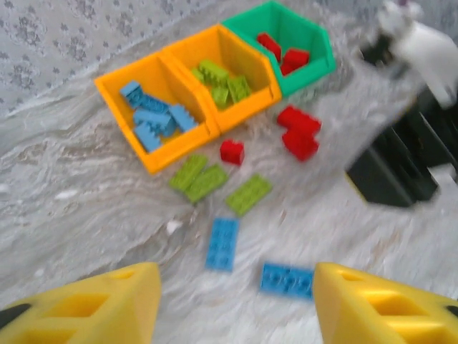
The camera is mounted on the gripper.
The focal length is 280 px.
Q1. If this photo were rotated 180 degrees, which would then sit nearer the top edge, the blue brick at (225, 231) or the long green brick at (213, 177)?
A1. the blue brick

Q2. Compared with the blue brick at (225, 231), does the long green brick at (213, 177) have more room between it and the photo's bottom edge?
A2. yes

